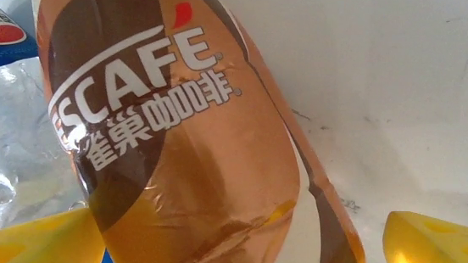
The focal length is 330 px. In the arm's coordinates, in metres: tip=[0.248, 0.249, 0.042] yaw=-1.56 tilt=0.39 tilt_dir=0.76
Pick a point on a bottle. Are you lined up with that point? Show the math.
Bottle: at (214, 204)
Where the gripper would land: (244, 227)
Offset right in the image ≈ 0.000 m
Offset up in the image ≈ 0.018 m
Image right, in the arm's axes = (cos(yaw), sin(yaw)) = (cos(-1.56), sin(-1.56)) = (0.011, -1.000)
Image up, in the arm's axes = (-sin(yaw), cos(yaw)) = (1.000, 0.011)
Move = offset right × image right + offset up × image up = 0.000 × (0.011, -1.000) + 0.018 × (1.000, 0.011) = (0.018, 0.000) m
Goal = tip + move = (0.248, 0.249) + (0.018, 0.000) = (0.266, 0.249) m
Length of the move = √(0.018² + 0.000²) = 0.018 m
Lined up (within 0.02 m)? 0.018 < 0.02, so yes
